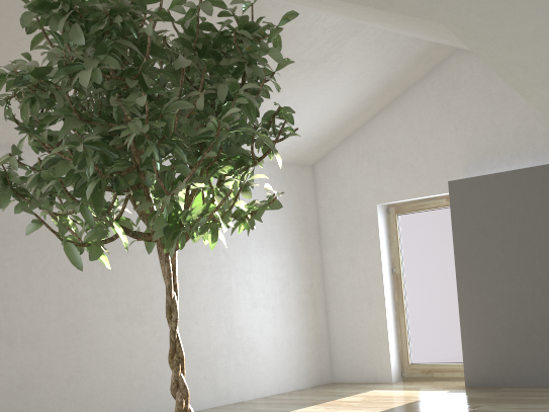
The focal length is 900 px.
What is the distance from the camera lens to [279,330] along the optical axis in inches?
425

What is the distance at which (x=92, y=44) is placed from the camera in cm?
199

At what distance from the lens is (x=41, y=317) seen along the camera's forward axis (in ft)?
28.7

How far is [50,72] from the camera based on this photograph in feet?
6.58

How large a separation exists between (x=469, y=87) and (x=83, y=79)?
841cm

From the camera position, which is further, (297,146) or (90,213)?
(297,146)

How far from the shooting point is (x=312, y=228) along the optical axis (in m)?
11.4

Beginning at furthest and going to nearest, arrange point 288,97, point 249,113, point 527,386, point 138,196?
point 288,97, point 527,386, point 138,196, point 249,113

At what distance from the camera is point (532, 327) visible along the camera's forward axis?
8.88 meters

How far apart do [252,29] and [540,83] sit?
423cm

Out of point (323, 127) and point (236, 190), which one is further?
point (323, 127)

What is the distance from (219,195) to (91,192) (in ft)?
0.96

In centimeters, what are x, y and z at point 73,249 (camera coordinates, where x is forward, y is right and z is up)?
(219, -47, -11)

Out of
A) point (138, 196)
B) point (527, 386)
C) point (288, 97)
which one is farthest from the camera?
point (288, 97)

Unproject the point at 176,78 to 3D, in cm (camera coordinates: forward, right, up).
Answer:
(226, -23, 30)

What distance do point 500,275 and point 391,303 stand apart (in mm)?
1917

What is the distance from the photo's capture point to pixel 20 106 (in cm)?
218

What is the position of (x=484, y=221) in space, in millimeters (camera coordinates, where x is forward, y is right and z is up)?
(9320, 2203, -144)

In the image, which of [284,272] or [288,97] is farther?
[284,272]

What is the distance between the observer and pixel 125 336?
932 cm

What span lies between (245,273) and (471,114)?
3144 mm

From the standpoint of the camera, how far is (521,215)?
9.00 metres

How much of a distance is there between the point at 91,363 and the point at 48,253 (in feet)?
3.76
